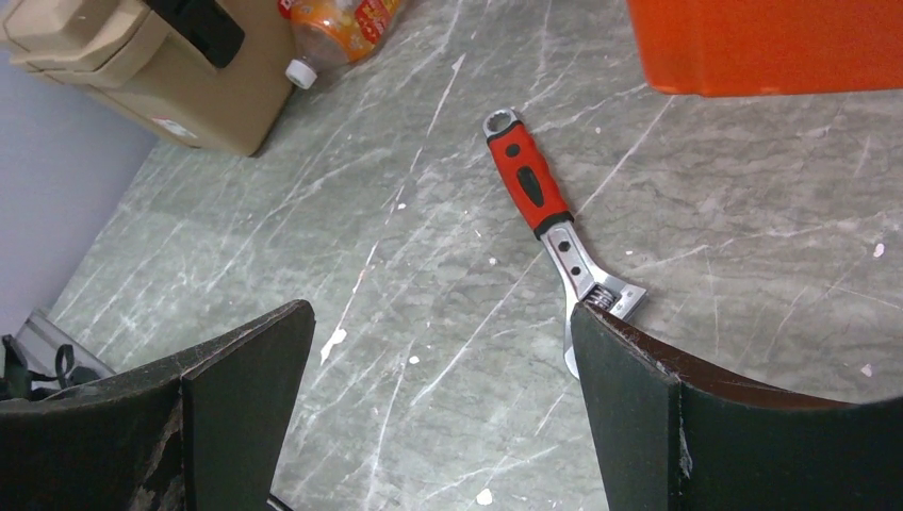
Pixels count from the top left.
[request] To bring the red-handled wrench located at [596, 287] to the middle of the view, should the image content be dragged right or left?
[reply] Left.
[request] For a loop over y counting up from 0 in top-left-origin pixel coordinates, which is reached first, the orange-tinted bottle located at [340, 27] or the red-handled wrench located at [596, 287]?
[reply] The orange-tinted bottle.
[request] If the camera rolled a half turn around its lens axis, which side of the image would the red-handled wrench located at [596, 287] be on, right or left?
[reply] Left.
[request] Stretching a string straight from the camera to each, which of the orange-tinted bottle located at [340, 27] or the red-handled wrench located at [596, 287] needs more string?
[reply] The orange-tinted bottle.
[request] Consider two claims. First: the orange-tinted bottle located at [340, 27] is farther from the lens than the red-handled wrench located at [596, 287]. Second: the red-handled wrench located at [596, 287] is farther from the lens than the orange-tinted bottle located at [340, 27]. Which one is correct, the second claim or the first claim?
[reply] The first claim.
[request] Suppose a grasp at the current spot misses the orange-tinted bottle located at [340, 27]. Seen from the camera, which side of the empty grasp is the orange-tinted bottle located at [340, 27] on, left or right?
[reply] Left.
